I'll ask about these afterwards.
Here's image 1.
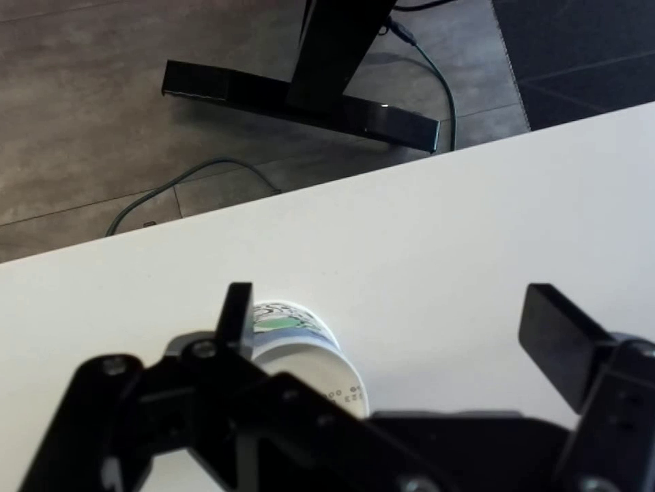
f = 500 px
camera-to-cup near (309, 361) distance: 214 mm
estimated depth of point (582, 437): 83 mm
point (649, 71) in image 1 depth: 1445 mm
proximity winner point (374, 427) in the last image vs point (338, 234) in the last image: point (374, 427) in the last image
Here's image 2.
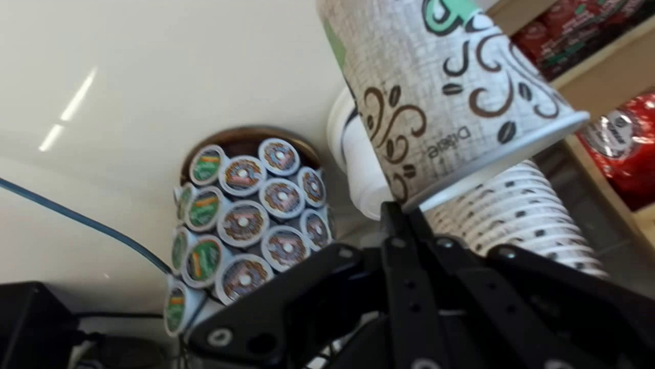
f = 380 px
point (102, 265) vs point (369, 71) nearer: point (369, 71)
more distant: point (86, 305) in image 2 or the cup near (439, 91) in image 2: point (86, 305) in image 2
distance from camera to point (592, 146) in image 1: 373 mm
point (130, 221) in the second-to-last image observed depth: 1123 mm
